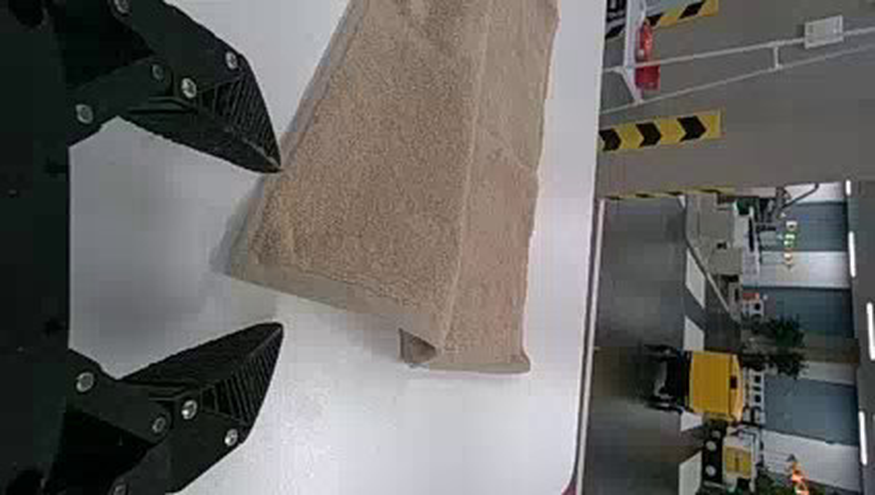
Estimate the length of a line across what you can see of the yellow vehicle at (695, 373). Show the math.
Actual span ≈ 54.5 cm
Edges: (691, 410), (698, 351)
Span in pixels = sqrt((698 - 691)^2 + (410 - 351)^2) = 59 px
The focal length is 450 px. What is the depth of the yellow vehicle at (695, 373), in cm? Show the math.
Depth = focal length * actual span / span in pixels = 450 * 54.5 / 59 = 415.7 cm
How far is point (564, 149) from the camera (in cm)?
51.8
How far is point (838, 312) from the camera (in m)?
11.699
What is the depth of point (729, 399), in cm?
391.3
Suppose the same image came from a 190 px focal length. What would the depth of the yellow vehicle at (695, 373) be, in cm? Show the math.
Depth = focal length * actual span / span in pixels = 190 * 54.5 / 59 = 175.5 cm
